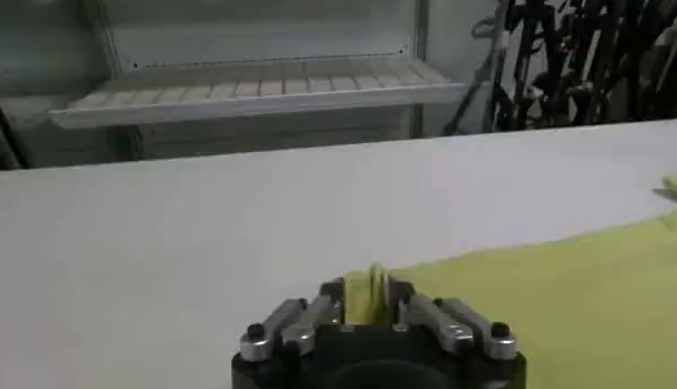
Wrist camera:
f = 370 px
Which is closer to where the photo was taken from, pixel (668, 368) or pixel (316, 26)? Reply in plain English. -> Looking at pixel (668, 368) and pixel (316, 26), the camera sits closer to pixel (668, 368).
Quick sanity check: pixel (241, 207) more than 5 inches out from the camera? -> Yes
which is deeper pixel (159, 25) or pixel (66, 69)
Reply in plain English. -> Of the pair pixel (159, 25) and pixel (66, 69), the one farther out is pixel (159, 25).
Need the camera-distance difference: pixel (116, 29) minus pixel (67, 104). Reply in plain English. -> Behind pixel (67, 104), at a greater camera distance, sits pixel (116, 29), by 7.5 inches.
